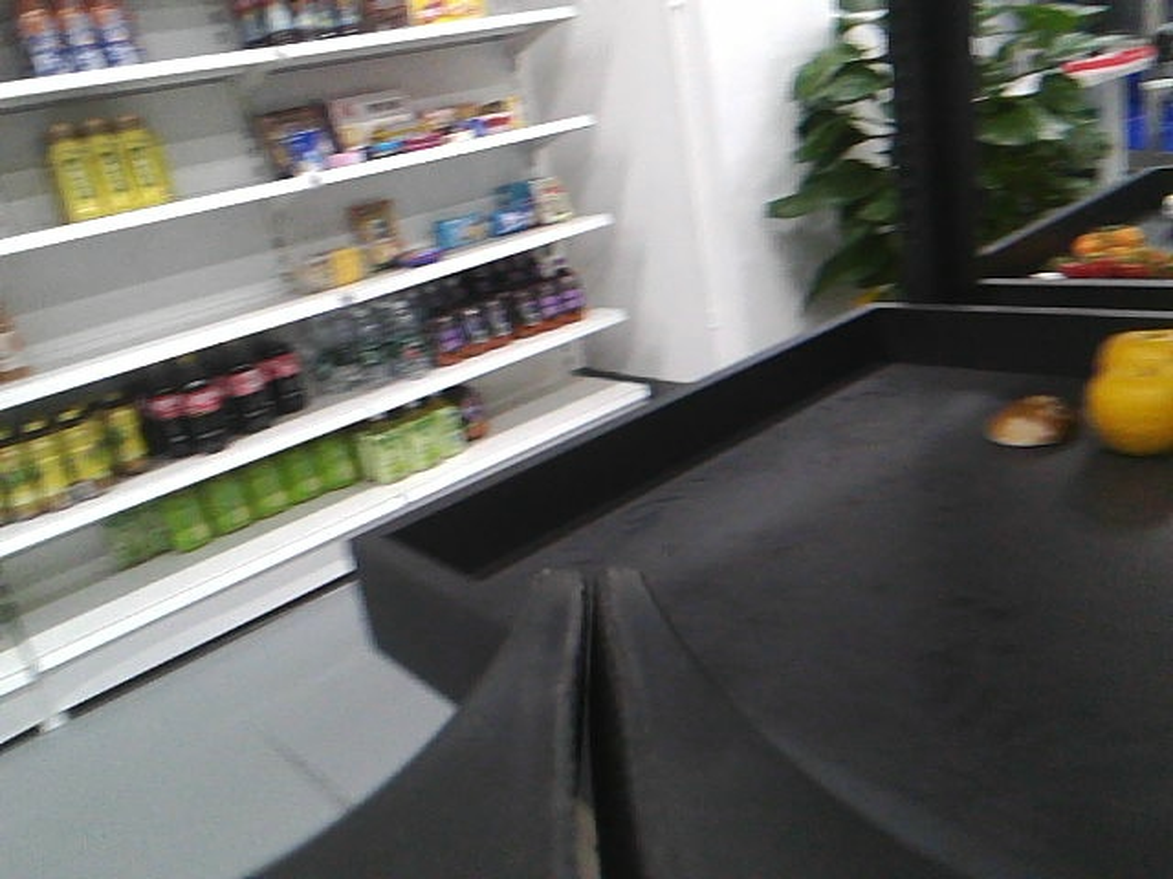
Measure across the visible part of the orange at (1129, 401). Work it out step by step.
Physical size ≈ 7.7 cm
Opposite edges: (1129, 367), (1129, 453)
Size in pixels = 453 - 367 = 86 px
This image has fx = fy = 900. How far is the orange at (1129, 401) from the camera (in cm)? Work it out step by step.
Distance from the camera = focal length × physical size / size in pixels = 900 × 7.7 / 86 = 80.6 cm
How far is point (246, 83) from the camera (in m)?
2.34
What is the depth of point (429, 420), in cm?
256.8
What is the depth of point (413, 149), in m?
2.51
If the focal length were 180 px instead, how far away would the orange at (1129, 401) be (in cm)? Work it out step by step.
Distance from the camera = focal length × physical size / size in pixels = 180 × 7.7 / 86 = 16.1 cm
